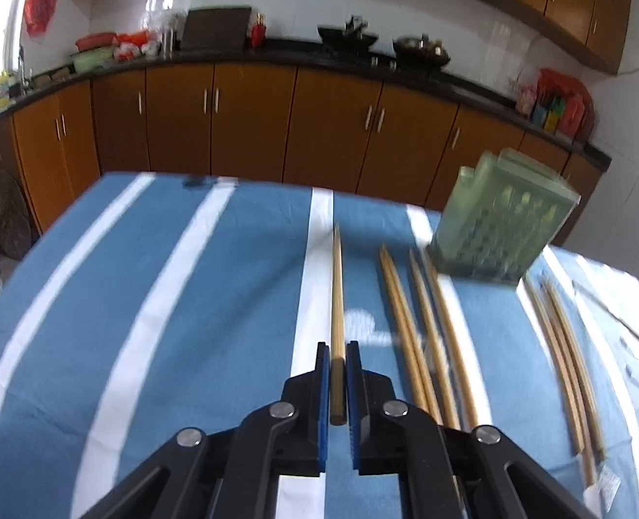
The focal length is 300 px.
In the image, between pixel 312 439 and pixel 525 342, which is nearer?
pixel 312 439

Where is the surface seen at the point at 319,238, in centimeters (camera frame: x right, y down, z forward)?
(0.0, -2.4, 32.9)

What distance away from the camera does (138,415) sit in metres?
0.15

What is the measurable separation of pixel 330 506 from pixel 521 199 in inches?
11.94

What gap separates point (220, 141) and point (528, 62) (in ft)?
6.78

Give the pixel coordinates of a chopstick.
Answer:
(337, 292)

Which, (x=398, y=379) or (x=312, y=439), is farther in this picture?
(x=398, y=379)

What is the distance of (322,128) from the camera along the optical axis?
131.6 cm

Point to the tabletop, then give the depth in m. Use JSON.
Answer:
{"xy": [142, 301], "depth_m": 0.226}

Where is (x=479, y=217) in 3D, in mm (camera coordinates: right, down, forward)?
(157, -44, 264)

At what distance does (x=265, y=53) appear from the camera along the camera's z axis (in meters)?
1.16

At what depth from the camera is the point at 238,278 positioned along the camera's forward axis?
0.27 m

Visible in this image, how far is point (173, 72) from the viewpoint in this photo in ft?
3.62

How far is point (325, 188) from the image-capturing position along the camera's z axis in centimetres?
152.9

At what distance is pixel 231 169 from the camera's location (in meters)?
1.46

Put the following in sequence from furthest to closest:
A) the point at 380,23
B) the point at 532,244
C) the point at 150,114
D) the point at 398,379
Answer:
1. the point at 380,23
2. the point at 150,114
3. the point at 532,244
4. the point at 398,379

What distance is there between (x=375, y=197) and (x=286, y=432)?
156.4 centimetres

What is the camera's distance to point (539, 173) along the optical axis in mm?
273

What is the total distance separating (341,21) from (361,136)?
85.1 cm
